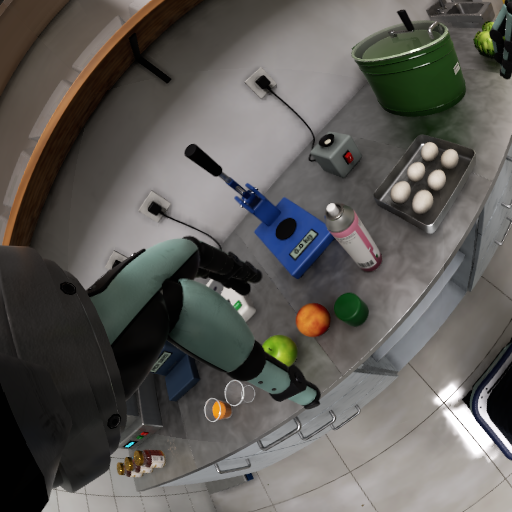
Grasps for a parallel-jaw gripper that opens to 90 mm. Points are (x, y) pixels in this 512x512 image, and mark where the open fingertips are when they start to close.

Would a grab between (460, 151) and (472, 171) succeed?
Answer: No

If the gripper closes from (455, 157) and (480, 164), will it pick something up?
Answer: No

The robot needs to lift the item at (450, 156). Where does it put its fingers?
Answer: [[437, 161], [462, 168]]

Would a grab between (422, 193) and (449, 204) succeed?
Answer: No

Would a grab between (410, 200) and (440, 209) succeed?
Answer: Yes

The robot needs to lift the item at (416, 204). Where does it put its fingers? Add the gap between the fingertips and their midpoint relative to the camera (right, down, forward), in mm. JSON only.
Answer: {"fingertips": [[407, 204], [440, 209]], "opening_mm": 78, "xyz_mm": [350, -103, 407]}

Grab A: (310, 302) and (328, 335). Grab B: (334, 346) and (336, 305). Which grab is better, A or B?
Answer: A

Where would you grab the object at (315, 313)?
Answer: [[304, 341], [324, 301]]

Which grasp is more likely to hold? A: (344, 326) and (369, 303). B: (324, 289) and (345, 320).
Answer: A

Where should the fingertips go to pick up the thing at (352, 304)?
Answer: [[341, 326], [364, 295]]

